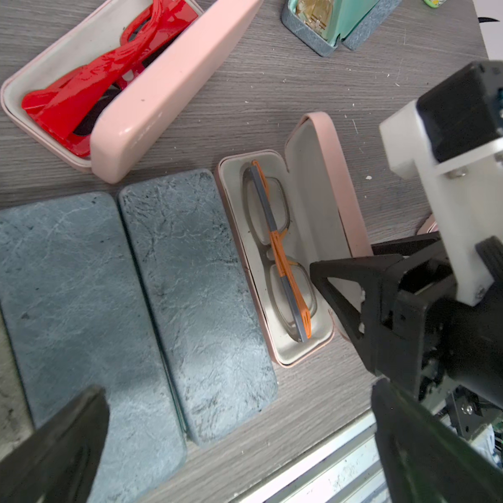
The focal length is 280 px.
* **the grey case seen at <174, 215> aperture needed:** 63 millimetres
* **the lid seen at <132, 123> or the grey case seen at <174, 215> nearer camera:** The lid
